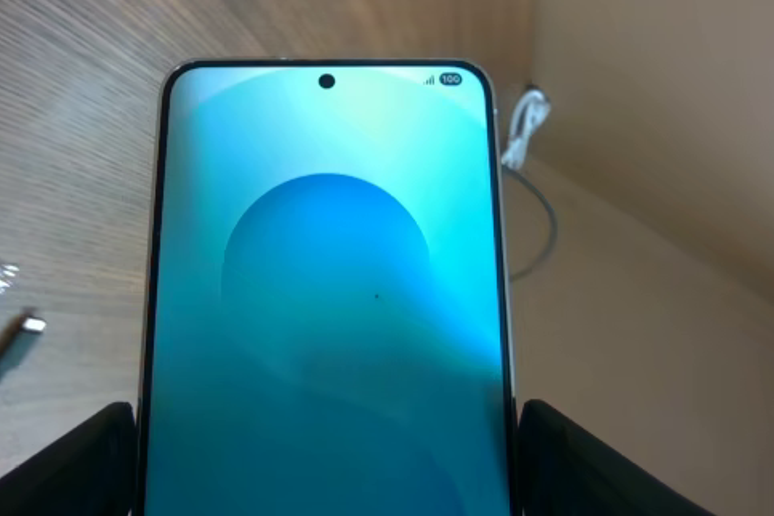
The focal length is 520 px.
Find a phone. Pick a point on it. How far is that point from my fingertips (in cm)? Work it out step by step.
Where the fingertips would meet: pixel (322, 428), depth ≈ 9.5 cm
Phone: pixel (329, 403), depth ≈ 8.9 cm
Forward = object depth − fingertip depth = 8.9 − 9.5 = -0.6 cm
Right of the fingertips ≈ 0.1 cm
Down from the fingertips ≈ -0.7 cm
Distance = √(forward² + right² + down²) = √((-0.6)² + 0.1² + (-0.7)²) = 0.9 cm
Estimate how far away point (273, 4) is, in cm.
24.9
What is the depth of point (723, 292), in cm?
78.7
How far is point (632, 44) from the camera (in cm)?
48.1
